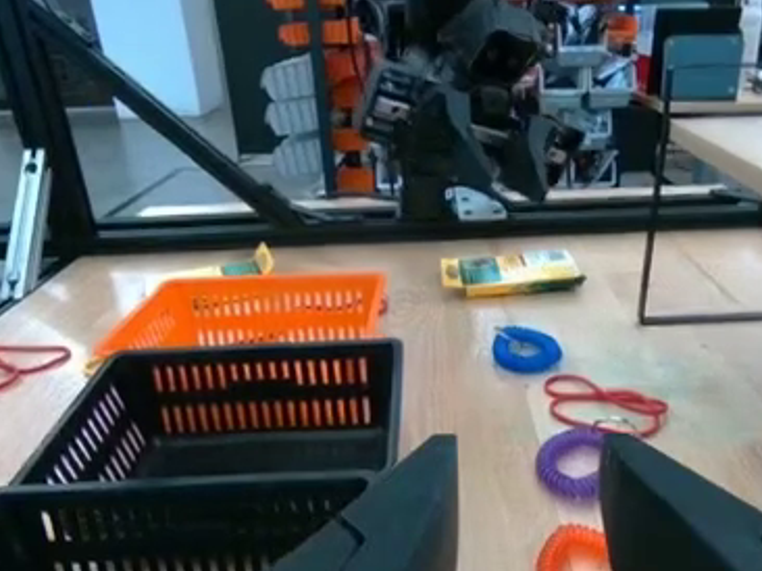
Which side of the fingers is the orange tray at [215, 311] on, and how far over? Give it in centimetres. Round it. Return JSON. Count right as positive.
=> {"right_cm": -18}
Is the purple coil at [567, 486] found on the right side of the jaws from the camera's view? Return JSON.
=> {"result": true}
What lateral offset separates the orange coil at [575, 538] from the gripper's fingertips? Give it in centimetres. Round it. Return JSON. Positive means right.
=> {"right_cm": 4}
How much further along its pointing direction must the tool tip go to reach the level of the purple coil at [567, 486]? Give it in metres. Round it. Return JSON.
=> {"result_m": 0.19}
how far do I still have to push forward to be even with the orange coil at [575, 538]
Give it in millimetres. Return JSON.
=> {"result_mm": 156}
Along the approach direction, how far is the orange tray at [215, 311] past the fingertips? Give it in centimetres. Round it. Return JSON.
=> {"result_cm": 35}
